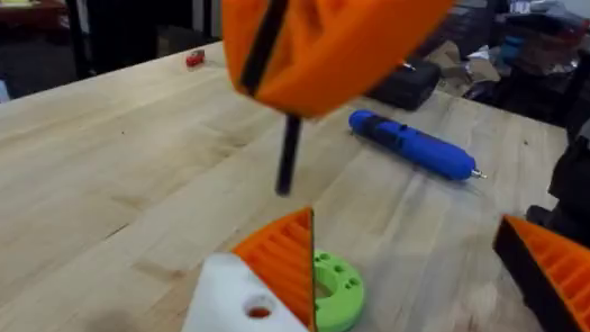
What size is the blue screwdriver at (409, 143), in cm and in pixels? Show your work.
True size ≈ 22.6 cm
Opposite edges: (348, 119), (483, 174)
Size in pixels = √((483 − 348)² + (174 − 119)²) = 146 px
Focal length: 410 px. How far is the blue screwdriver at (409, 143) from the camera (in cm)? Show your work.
Distance = focal length × true size / size in pixels = 410 × 22.6 / 146 = 63.5 cm
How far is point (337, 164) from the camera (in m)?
0.584
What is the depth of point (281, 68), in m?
0.101
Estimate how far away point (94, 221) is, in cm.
41.1
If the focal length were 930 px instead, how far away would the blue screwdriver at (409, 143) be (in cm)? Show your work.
Distance = focal length × true size / size in pixels = 930 × 22.6 / 146 = 144.0 cm
